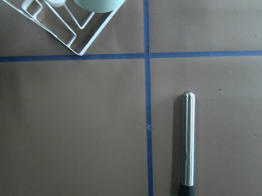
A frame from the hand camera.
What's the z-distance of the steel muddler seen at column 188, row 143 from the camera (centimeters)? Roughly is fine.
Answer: 35 cm
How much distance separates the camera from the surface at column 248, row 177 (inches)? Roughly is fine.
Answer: 15 in
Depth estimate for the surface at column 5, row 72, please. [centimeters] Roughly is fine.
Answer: 35 cm
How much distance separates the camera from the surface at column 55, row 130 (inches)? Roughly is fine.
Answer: 14 in
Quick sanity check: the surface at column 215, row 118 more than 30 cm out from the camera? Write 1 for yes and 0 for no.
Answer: 1
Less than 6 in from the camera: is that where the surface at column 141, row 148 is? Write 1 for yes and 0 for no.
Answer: 0
